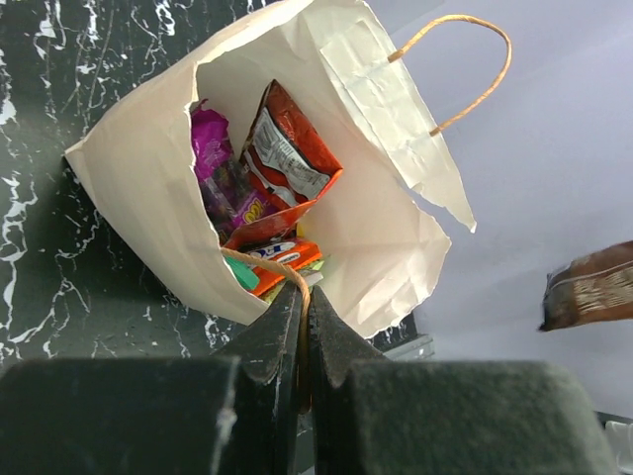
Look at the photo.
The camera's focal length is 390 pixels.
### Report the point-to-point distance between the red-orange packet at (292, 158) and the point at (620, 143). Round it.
It's about 62 cm.

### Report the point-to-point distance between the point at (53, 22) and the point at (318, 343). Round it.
It's about 50 cm.

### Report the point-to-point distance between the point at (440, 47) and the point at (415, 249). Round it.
It's about 71 cm.

